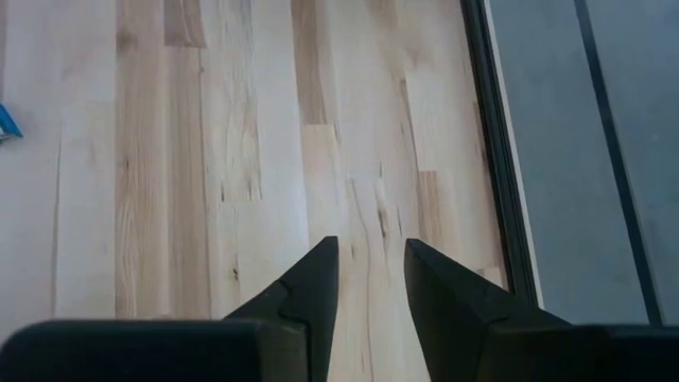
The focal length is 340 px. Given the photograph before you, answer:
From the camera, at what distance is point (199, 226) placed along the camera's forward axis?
12.84 inches

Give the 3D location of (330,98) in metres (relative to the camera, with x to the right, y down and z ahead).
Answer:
(-0.011, -0.104, 0.383)

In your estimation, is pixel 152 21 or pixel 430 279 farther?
pixel 152 21

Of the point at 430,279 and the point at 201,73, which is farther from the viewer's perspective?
the point at 201,73

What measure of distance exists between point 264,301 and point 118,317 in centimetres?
30.4

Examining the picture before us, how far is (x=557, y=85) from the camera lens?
1.655 m

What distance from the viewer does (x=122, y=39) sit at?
13.28 inches

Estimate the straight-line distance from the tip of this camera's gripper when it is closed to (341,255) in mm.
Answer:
251

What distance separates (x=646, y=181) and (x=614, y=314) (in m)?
0.692

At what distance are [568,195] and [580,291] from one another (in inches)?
16.44

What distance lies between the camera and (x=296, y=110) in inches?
14.58

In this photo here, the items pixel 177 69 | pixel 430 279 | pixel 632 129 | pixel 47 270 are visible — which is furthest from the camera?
pixel 632 129

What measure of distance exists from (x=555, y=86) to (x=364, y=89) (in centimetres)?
165.7

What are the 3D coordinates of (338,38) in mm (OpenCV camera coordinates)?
(-1, -177, 399)

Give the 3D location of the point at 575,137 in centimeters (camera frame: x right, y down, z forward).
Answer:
(111.8, -25.9, 162.5)

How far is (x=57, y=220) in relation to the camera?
29.8 centimetres

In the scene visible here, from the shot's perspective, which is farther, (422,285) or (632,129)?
(632,129)

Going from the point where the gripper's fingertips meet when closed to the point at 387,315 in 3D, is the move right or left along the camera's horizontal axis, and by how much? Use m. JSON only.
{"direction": "right", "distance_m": 0.039}

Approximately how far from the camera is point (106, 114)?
322mm

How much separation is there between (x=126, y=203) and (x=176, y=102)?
108mm

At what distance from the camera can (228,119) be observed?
35.1 cm

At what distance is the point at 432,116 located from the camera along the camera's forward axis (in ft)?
1.353

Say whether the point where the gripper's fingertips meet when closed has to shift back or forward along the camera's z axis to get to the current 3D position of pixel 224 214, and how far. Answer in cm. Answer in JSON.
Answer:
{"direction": "forward", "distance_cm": 22.5}

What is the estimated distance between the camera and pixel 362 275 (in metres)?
0.358

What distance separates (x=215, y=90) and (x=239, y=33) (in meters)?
0.071

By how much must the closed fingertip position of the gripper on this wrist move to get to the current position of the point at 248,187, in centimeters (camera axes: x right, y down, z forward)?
(-10.1, -2.3, 23.5)

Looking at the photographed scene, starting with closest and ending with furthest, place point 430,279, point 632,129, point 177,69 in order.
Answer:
point 430,279
point 177,69
point 632,129
